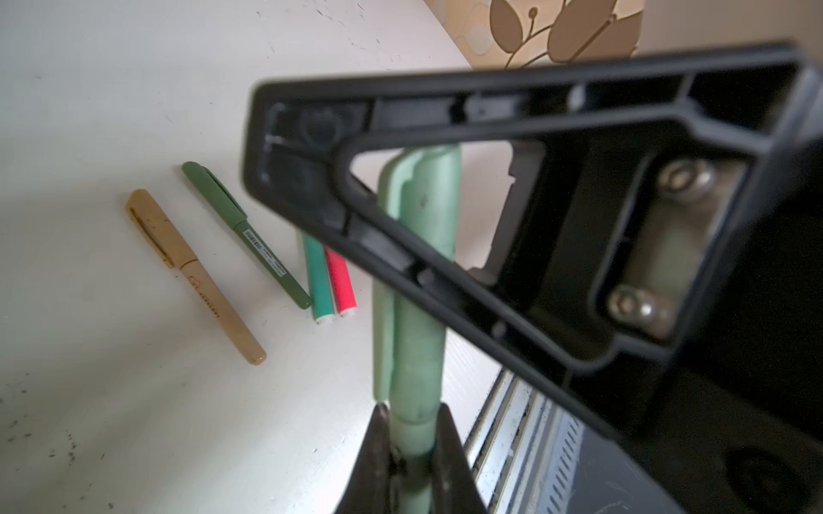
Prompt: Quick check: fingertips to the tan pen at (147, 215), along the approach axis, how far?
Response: The tan pen at (147, 215) is 0.119 m ahead.

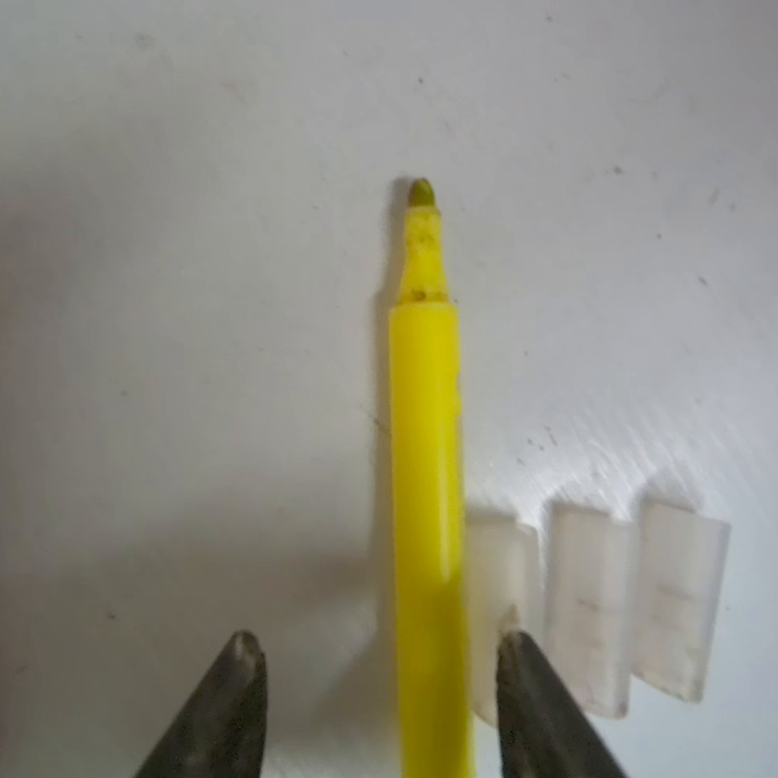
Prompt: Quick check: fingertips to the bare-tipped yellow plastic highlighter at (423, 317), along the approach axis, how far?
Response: The bare-tipped yellow plastic highlighter is 0.032 m ahead.

